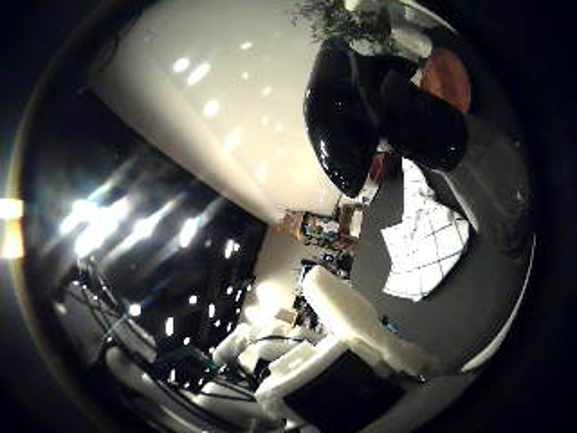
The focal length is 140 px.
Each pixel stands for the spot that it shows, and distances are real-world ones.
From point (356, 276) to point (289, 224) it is 223.3 cm.
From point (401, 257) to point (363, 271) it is 34.4 cm.
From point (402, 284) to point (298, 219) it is 252.7 cm.
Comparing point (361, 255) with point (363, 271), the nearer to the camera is point (363, 271).
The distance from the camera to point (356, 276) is 69.3 cm.
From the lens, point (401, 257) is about 32.5 cm away.
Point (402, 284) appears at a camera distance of 26.4 cm.
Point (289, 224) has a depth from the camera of 289.6 cm.
